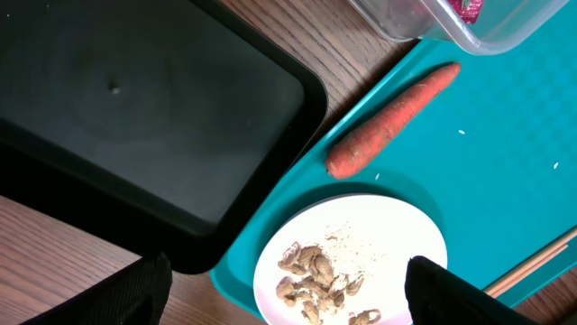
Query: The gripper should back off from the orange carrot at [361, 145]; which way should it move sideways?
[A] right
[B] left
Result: [B] left
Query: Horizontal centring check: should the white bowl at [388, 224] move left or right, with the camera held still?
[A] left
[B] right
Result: [A] left
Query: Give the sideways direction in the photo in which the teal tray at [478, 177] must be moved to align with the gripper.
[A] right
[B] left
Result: [B] left
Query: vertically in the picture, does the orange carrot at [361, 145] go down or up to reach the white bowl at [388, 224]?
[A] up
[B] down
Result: [B] down
